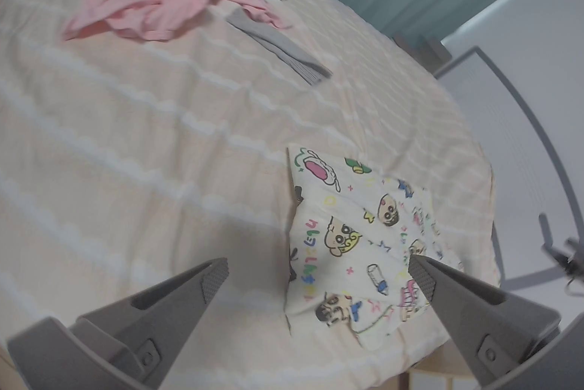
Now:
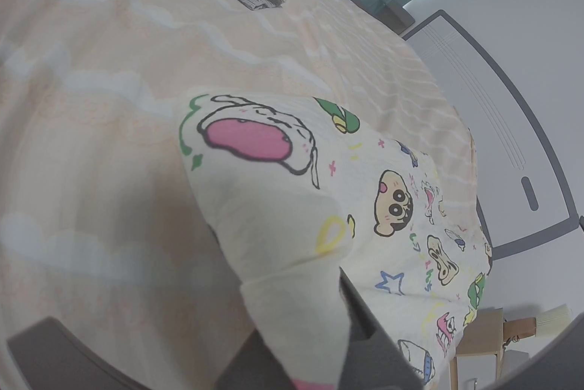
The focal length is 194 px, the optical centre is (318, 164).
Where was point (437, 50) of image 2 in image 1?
[470, 86]
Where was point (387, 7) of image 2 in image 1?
[426, 43]
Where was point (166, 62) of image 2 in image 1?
[273, 132]
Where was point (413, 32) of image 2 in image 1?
[449, 68]
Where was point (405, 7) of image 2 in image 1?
[443, 42]
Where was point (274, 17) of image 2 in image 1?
[325, 88]
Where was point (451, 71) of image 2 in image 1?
[481, 108]
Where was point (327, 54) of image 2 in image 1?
[358, 114]
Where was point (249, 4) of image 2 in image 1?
[309, 81]
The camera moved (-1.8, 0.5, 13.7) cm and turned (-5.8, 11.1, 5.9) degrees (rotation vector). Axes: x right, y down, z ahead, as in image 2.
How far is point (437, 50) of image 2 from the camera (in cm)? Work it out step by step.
Match in image 1: (470, 86)
Lens distortion: too large to triangulate
Depth ≈ 100.2 cm
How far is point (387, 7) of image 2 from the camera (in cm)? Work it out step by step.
Match in image 1: (426, 43)
Lens distortion: too large to triangulate
Depth ≈ 124.8 cm
